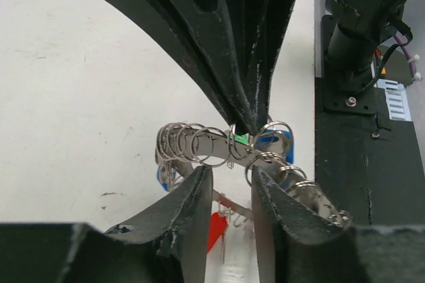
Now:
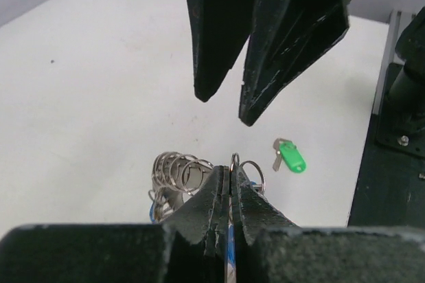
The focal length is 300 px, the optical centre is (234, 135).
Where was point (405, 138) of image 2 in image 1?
[352, 99]
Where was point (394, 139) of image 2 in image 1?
[342, 101]
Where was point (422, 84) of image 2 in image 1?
[360, 39]
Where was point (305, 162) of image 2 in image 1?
hidden
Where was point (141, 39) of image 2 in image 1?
[42, 40]
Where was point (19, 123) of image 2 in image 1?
out of view
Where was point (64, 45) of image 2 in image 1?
out of view
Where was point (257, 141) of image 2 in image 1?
hidden
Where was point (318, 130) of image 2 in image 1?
hidden
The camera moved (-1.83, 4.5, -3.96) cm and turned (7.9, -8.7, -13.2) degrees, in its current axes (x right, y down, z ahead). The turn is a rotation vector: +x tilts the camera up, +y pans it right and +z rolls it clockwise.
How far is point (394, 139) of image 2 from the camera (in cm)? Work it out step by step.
Same point in image 1: (342, 101)
Lens distortion: small
With the camera's turn undone = (342, 101) rotated by (-7.9, 8.7, 13.2) degrees = (397, 174)
Shift in y = 174 - 139 = 35 px
Pixels from centre = 174 - 135 = 39 px
Depth = (focal length × move down - pixels from centre × move ahead) / shift = (300 × 4.5 - 39 × (-3.96)) / 35 = (1350 - (-154.44)) / 35 = 1504.44 / 35 = 43.0 cm
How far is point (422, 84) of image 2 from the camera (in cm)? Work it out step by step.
Same point in image 1: (360, 39)
Lens distortion: small
With the camera's turn undone = (360, 39) rotated by (-7.9, 8.7, 13.2) degrees = (428, 115)
Shift in y = 115 - 84 = 31 px
Pixels from centre = 115 - 135 = -20 px
Depth = (focal length × move down - pixels from centre × move ahead) / shift = (300 × 4.5 - (-20) × (-3.96)) / 31 = (1350 - 79.2) / 31 = 1270.8 / 31 = 41.0 cm
